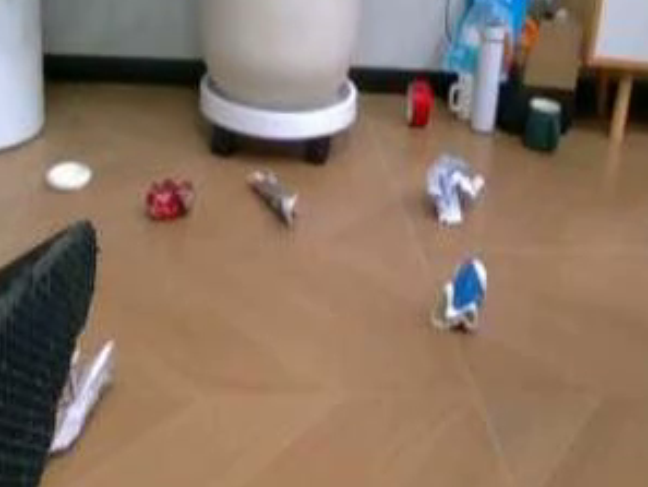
I'm trying to figure out if the point at (472, 219) or the point at (363, 81) is closer to the camera. Which? The point at (472, 219)
How far away from the viewer does the point at (625, 470) sit? Use m. 0.95 metres
Can you tell how far the point at (269, 49) is from the camera? Use m. 1.55 metres
How much distance separates the camera from the point at (413, 173)? Use m. 1.70 metres
